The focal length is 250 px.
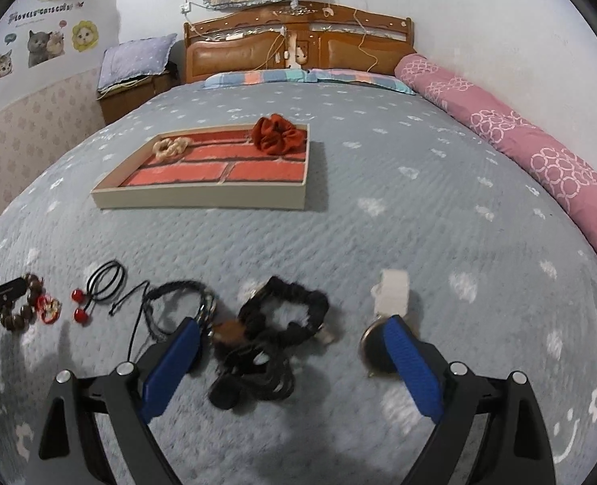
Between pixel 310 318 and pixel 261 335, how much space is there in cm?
3.6

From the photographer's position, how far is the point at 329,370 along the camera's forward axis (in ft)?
0.514

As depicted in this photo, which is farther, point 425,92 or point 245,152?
point 425,92

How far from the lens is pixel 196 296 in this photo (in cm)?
20.0

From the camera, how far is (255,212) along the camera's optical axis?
0.284 metres

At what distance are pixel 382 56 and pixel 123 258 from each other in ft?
6.372

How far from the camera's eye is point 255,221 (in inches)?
10.76

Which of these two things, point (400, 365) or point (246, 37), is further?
point (246, 37)

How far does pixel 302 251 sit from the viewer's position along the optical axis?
241mm

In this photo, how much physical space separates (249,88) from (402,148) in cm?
95.1

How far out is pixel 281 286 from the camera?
0.193 m

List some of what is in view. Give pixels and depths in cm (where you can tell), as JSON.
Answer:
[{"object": "wooden headboard", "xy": [298, 44], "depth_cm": 136.7}, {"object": "white strap", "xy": [386, 305], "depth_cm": 16.6}, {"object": "pink bolster", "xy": [531, 145]}, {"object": "black scrunchie", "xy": [286, 309], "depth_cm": 19.5}, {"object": "red scrunchie", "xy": [278, 135], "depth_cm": 39.2}, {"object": "brick-patterned tray", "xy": [202, 199], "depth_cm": 29.0}]

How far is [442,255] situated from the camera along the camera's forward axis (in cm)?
23.5

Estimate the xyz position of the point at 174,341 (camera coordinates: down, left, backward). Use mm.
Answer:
(39, 48, -82)

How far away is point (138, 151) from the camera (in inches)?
15.25

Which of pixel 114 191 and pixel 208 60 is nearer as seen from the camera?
pixel 114 191

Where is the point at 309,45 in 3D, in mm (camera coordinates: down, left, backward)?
(-1421, -91, -1373)

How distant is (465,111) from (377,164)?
0.763 meters
